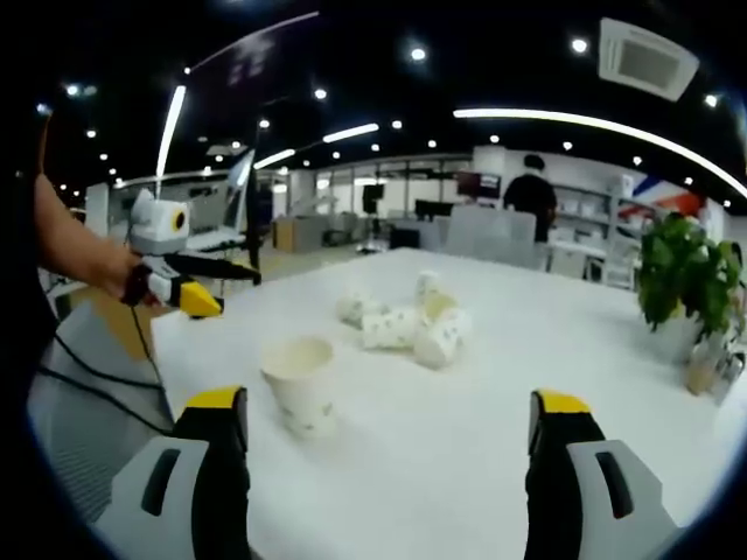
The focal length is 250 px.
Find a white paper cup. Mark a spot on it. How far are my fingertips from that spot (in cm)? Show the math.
Where the fingertips would meet: at (405, 385), depth ≈ 12.8 cm
White paper cup: at (392, 329), depth ≈ 36.7 cm
Ahead = object depth - fingertip depth = 36.7 - 12.8 = 23.9 cm
Right of the fingertips ≈ 0.0 cm
Down from the fingertips ≈ 1.3 cm
Total distance = sqrt(ahead^2 + right^2 + down^2) = sqrt(23.9^2 + 0.0^2 + 1.3^2) = 23.9 cm
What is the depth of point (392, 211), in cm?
585.1
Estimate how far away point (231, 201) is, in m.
0.640
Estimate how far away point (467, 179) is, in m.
2.803
